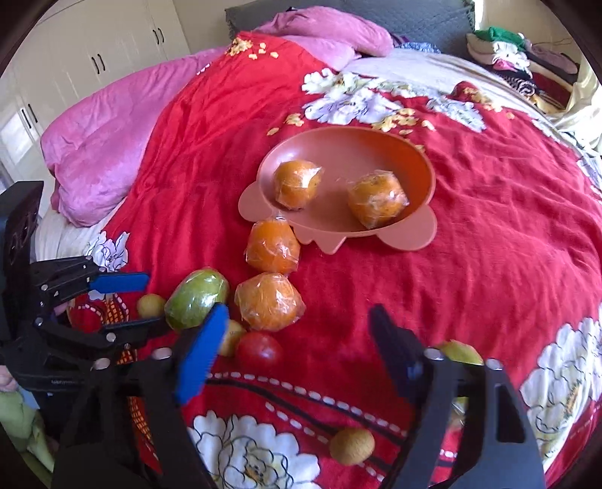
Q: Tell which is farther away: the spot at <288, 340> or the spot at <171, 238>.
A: the spot at <171, 238>
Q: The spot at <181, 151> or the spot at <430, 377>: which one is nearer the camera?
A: the spot at <430, 377>
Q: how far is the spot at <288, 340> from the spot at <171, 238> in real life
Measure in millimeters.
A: about 145 millimeters
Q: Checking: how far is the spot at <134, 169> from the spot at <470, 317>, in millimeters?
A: about 446 millimeters
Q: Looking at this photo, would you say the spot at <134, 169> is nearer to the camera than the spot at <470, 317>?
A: no
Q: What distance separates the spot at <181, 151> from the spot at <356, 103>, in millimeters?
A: about 280 millimeters
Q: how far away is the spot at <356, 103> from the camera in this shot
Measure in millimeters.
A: about 295 millimeters
